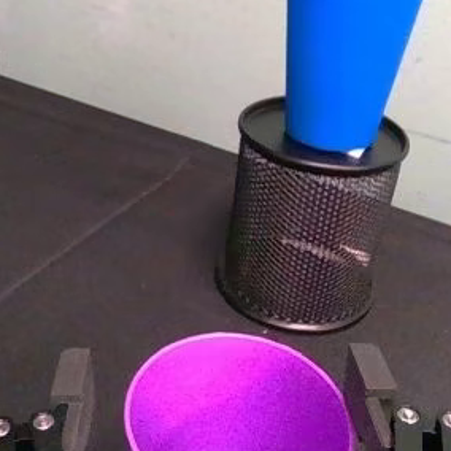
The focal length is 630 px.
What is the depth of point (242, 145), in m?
0.309
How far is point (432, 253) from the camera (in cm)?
39.4
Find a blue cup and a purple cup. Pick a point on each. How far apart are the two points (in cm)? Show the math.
Blue cup: pixel (351, 46), depth ≈ 26.5 cm
Purple cup: pixel (240, 435), depth ≈ 21.3 cm
Gap in the image plane ≈ 15.2 cm
Depth gap = 26.5 - 21.3 = 5.2 cm
Straight-line distance = √(gap in the image plane² + depth gap²) = √(15.2² + 5.2²) = 16.1 cm
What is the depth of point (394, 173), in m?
0.295
